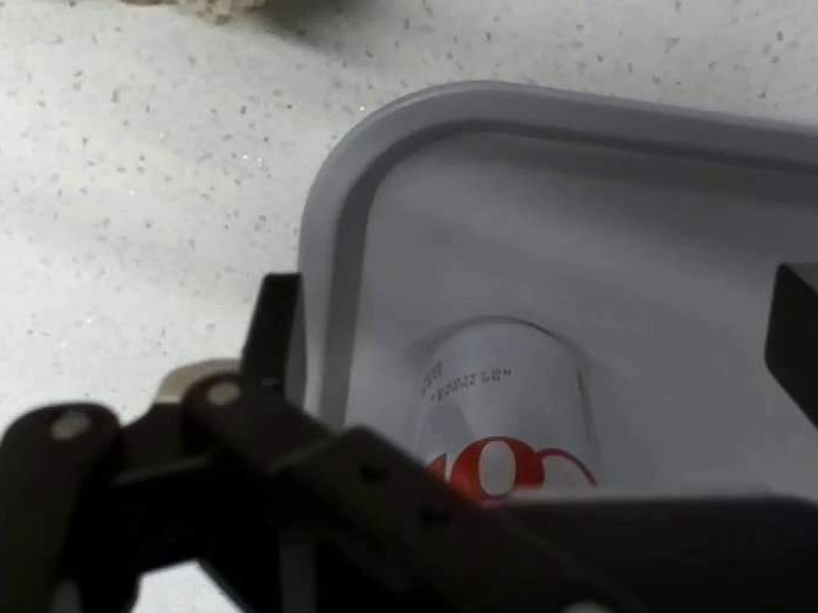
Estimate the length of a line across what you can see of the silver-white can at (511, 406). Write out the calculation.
Actual span ~ 5.5 cm
Endpoints: (416, 420), (587, 395)
Apparent span = sqrt((587 - 416)**2 + (420 - 395)**2) = 173 px
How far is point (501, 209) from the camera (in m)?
0.276
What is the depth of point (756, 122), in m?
0.250
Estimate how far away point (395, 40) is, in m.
0.258
